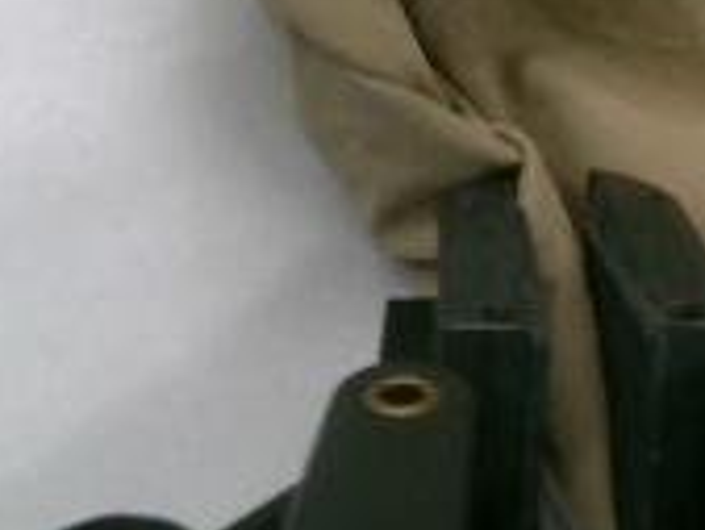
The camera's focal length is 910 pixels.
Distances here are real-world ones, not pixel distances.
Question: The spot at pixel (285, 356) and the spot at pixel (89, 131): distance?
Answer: Close to 0.045 m.

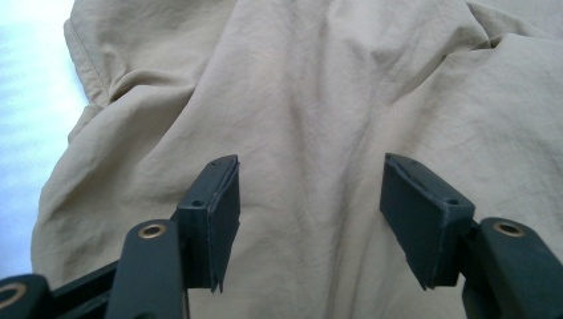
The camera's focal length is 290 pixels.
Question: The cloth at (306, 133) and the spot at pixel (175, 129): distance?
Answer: Close to 0.062 m.

